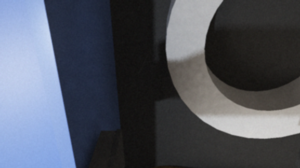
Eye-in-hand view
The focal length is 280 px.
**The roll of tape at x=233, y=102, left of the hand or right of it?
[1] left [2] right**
[2] right

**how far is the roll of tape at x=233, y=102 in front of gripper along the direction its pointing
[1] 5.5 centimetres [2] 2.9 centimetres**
[2] 2.9 centimetres

